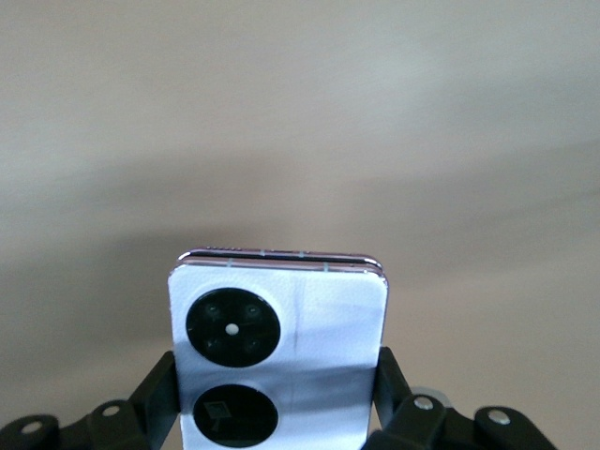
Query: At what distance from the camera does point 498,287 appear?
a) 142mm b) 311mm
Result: b) 311mm
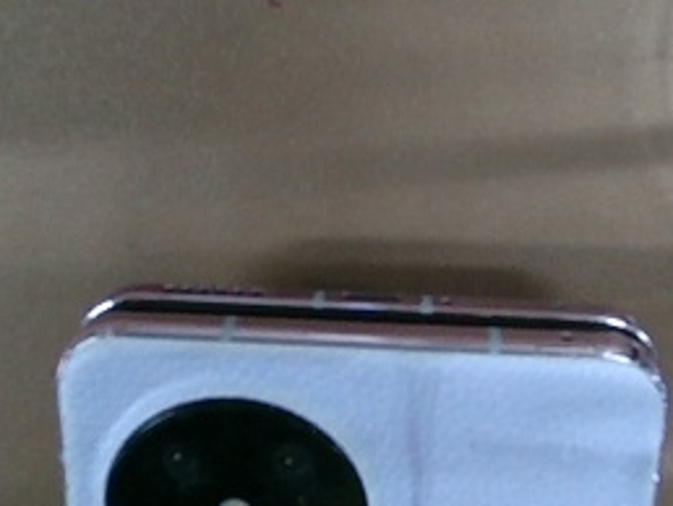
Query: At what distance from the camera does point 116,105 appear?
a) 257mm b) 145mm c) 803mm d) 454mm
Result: b) 145mm
